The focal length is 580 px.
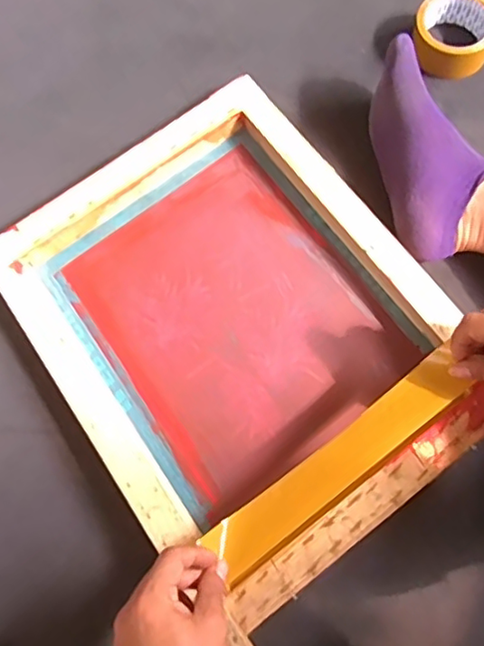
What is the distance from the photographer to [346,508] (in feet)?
1.787

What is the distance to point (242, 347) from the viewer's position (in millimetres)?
631

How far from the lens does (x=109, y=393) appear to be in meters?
0.623

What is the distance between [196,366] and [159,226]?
17.0 cm

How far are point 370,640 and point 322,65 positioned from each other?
634 mm

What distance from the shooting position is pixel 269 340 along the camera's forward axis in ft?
2.066

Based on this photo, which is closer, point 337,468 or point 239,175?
point 337,468

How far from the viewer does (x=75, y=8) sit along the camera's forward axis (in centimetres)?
74.7

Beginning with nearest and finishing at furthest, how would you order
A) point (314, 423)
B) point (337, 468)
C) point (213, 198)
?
point (337, 468), point (314, 423), point (213, 198)

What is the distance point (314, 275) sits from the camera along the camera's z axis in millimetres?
636

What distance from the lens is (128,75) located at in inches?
28.57

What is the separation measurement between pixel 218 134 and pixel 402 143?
0.689 feet

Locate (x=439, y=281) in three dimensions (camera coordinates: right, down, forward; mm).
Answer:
(203, -42, 583)

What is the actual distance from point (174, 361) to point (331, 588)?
10.71 inches

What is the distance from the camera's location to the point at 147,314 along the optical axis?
2.134 ft

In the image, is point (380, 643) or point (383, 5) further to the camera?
point (383, 5)

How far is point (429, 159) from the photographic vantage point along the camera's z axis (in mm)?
583

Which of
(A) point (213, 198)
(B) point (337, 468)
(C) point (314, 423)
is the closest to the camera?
(B) point (337, 468)

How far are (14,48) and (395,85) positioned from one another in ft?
1.598

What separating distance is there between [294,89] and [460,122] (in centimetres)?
20.5

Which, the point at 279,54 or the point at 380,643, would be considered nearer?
the point at 380,643

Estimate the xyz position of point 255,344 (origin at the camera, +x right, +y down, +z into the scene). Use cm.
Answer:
(1.5, 2.2, 63.0)

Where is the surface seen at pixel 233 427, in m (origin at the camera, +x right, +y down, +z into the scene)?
(-0.008, 0.107, 0.609)
